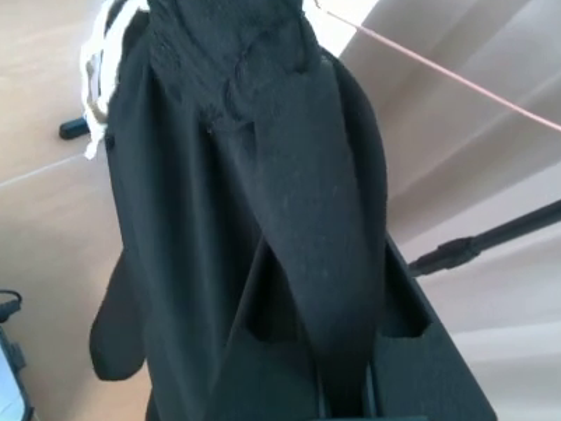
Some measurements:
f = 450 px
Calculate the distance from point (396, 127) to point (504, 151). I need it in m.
0.202 m
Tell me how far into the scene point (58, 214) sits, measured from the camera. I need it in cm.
114.1 cm
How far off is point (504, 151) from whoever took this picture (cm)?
71.6 cm
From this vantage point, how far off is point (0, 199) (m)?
1.105 m
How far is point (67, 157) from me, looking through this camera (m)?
1.201 m
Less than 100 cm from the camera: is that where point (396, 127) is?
Yes
